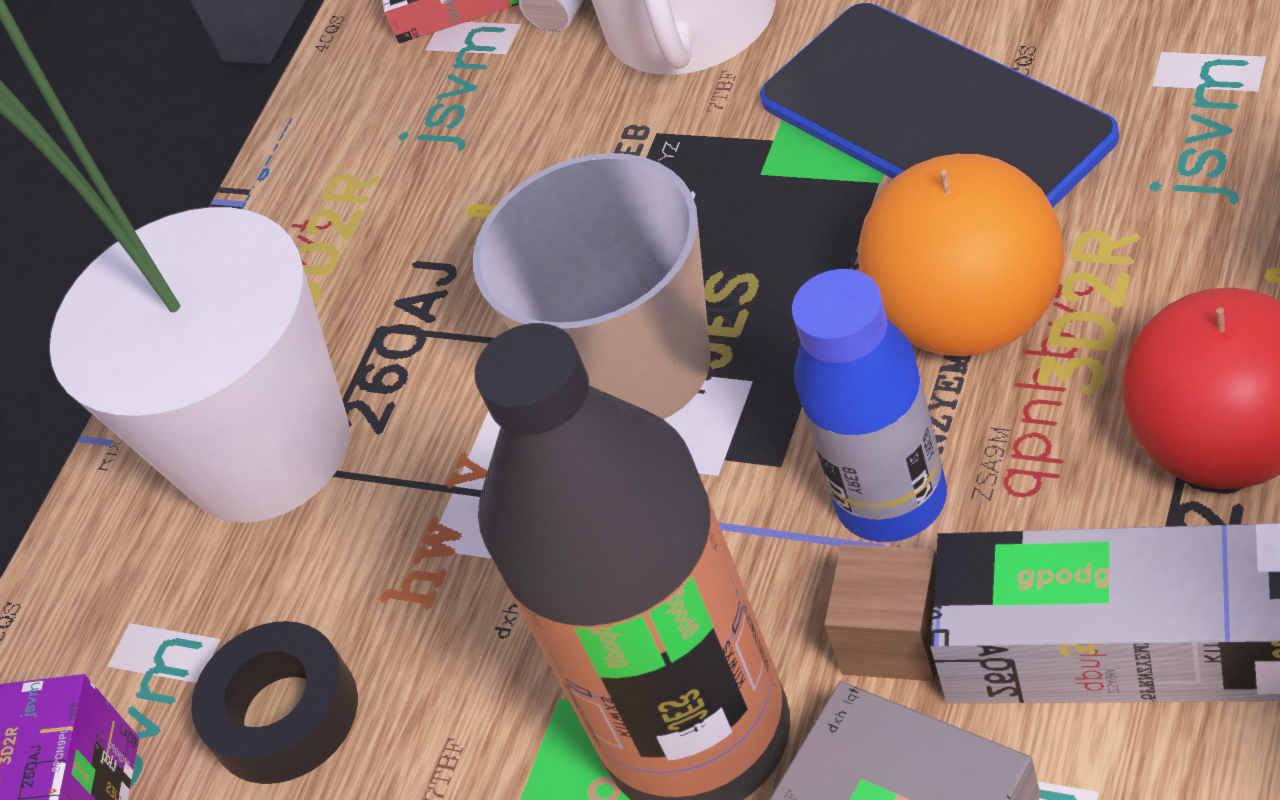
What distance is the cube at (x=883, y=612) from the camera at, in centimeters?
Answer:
74.2 cm
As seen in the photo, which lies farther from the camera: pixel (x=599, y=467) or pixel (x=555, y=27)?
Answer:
pixel (x=555, y=27)
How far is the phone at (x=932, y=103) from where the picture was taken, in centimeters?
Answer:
91.8 cm
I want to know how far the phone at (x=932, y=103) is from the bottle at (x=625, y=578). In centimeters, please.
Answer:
35.3 cm
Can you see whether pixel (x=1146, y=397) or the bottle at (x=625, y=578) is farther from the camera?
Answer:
pixel (x=1146, y=397)
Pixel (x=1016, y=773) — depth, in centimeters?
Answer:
69.8 cm
